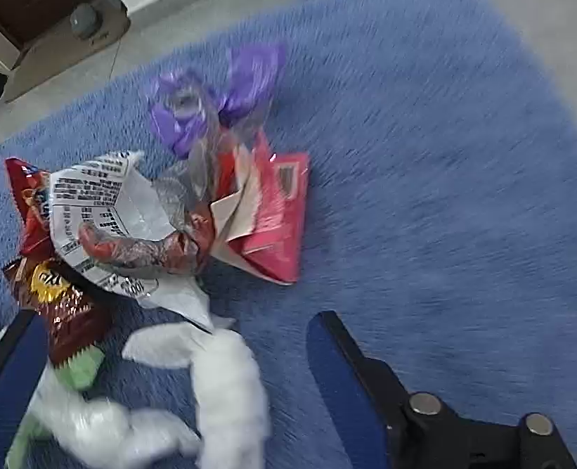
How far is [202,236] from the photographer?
0.623 ft

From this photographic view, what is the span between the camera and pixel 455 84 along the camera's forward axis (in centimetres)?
20.8

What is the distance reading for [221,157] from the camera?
21.1cm

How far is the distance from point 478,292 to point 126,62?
1.474 m

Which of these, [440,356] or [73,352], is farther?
[73,352]

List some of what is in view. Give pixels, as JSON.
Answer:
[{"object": "purple wrapper", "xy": [220, 96]}]

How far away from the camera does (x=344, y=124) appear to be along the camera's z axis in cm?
22.3

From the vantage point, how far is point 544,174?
0.169 meters

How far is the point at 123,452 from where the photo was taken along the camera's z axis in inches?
6.28

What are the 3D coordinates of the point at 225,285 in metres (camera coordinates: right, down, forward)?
(-0.029, 0.024, 0.203)

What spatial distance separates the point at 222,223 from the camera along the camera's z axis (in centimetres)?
19.5

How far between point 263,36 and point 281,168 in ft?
0.434

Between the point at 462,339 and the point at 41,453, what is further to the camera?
the point at 41,453

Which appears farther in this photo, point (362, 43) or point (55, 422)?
point (362, 43)

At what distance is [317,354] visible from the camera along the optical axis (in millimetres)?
111

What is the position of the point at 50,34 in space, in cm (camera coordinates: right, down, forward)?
(-119.5, -105.9, 183.3)

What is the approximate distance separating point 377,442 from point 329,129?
17.5 cm

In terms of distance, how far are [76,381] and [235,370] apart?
0.283 feet
